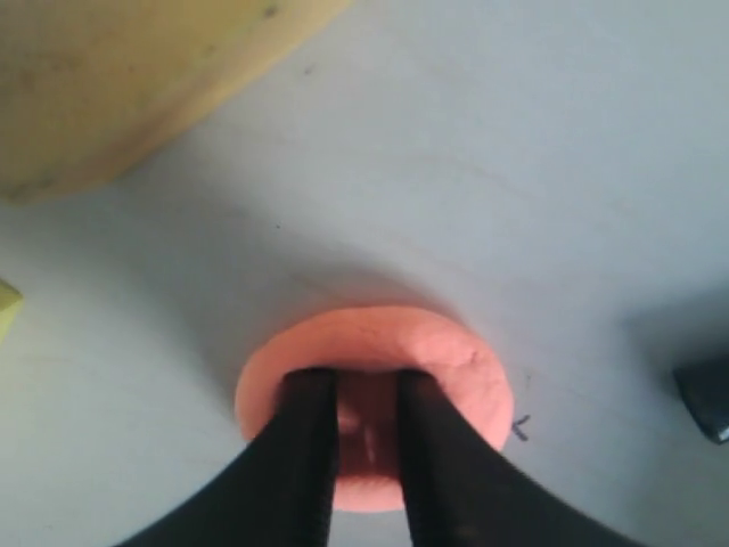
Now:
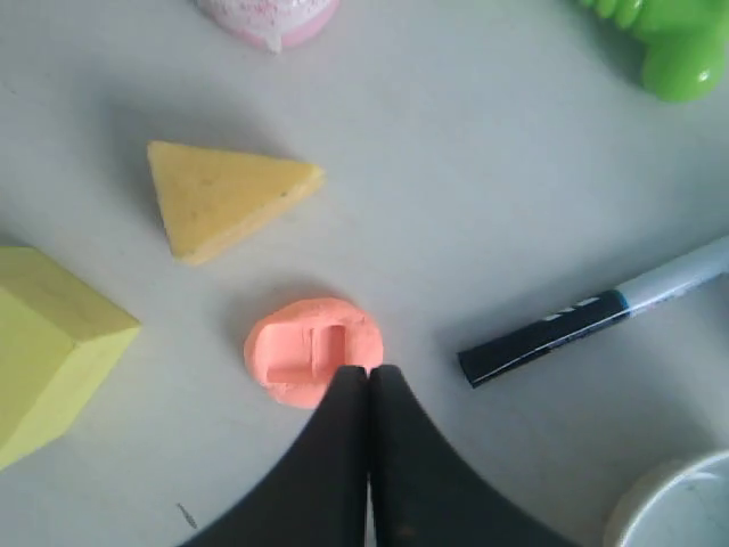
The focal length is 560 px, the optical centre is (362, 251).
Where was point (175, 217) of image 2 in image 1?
out of view
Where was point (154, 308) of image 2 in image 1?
[42, 266]
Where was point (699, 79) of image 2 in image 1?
out of view
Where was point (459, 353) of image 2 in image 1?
[677, 368]
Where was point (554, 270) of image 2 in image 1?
out of view
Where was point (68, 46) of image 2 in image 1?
out of view
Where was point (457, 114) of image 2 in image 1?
out of view
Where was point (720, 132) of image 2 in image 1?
out of view
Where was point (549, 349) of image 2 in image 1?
out of view
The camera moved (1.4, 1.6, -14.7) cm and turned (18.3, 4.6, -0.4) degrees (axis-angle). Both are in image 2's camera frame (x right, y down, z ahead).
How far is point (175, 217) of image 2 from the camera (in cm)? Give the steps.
Same point in image 1: out of view, so can't triangulate
Depth ~ 22.8 cm
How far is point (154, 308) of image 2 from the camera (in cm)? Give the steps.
Same point in image 1: (42, 266)
Lens distortion: small
With the camera's turn undone = (42, 266) rotated by (-18.3, -4.6, 0.4) degrees = (-45, 456)
Disparity in x = -45 - 154 = -199 px
Pixels from centre = -45 - 362 = -407 px
Depth = (focal length * move right - pixels from centre * move ahead) / disparity = (560 * 1.4 - (-407) * (-14.7)) / (-199) = (784 - 5982.9) / (-199) = -5198.9 / (-199) = 26.1 cm
